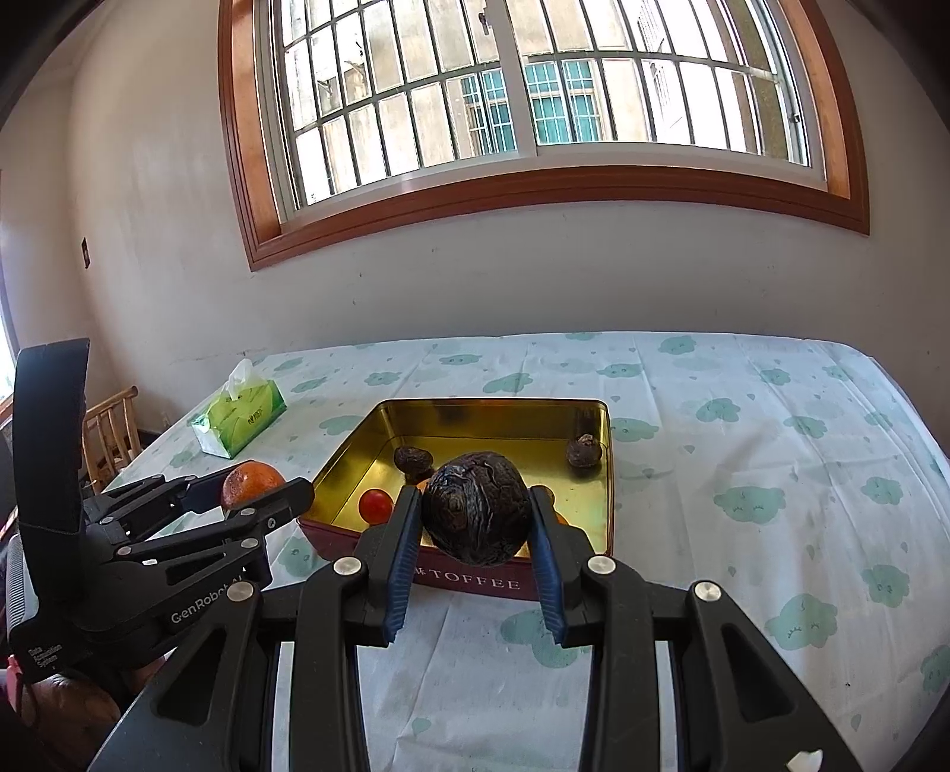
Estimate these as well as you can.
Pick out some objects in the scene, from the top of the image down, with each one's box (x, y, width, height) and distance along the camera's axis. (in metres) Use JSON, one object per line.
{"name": "green tissue pack", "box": [188, 359, 98, 99], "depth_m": 0.466}
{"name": "red cherry tomato", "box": [358, 489, 36, 36], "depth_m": 0.291}

